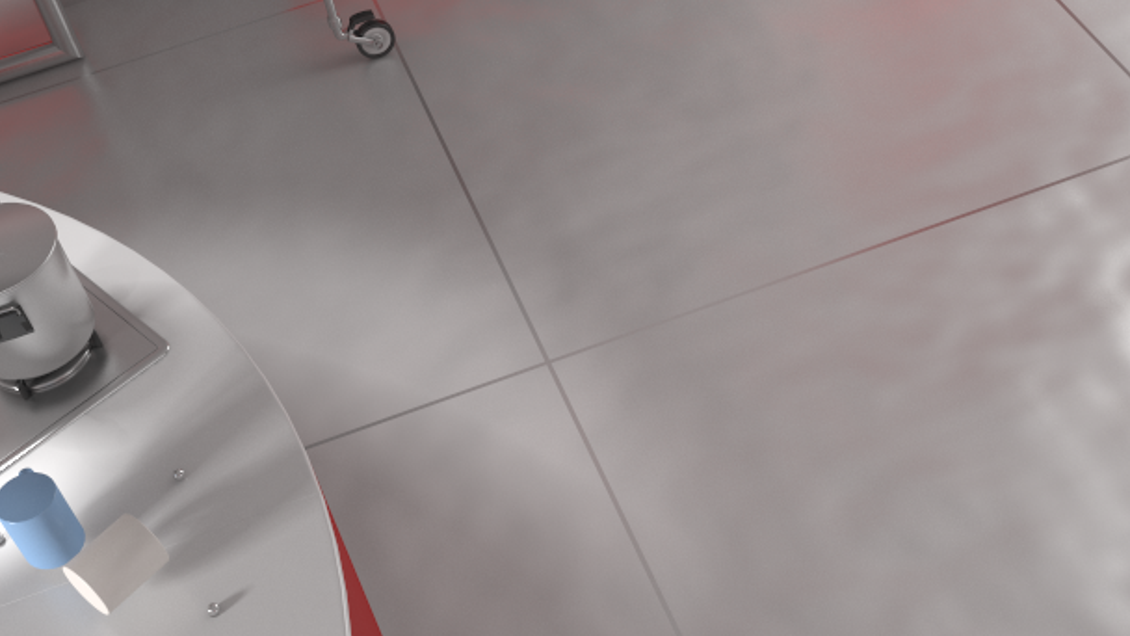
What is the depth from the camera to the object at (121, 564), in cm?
203.8
